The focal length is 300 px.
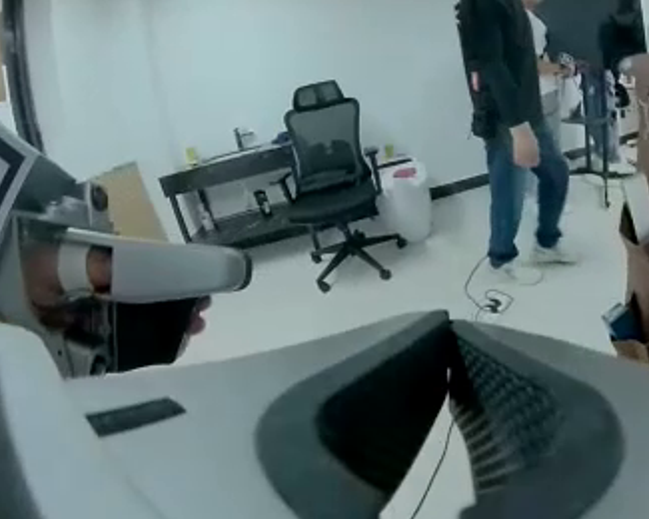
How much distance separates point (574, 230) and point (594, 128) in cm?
95.5

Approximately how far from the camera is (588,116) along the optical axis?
4.680 feet

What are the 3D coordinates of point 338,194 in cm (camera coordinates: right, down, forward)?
(7.2, -37.7, 179.9)

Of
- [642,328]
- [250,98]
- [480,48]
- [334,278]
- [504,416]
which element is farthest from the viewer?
[250,98]

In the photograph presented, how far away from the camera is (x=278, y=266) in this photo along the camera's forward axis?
7.557 feet

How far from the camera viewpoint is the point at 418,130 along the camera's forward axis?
215.0 centimetres

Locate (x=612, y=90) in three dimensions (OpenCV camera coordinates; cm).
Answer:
(193.2, -109.0, 119.0)

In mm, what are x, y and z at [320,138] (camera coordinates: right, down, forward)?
(-59, -772, 1918)

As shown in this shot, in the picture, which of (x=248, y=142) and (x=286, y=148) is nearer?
(x=286, y=148)

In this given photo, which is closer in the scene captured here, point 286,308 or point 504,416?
point 504,416

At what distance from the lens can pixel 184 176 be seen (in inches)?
89.52

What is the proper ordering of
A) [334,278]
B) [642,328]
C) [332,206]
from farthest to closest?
[334,278] → [332,206] → [642,328]

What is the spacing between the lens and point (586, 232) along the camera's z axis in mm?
1331

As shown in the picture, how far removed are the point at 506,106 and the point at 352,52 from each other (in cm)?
160.8

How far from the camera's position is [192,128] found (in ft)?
7.83

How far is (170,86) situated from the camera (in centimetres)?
225.6

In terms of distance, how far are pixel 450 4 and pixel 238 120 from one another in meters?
1.94

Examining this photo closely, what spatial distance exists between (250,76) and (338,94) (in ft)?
2.57

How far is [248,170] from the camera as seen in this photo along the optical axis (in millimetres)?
2216

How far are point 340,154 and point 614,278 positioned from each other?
1.76 meters

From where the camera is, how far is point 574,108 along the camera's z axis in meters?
1.58

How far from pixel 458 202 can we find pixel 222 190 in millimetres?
1916

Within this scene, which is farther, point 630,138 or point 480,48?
point 630,138
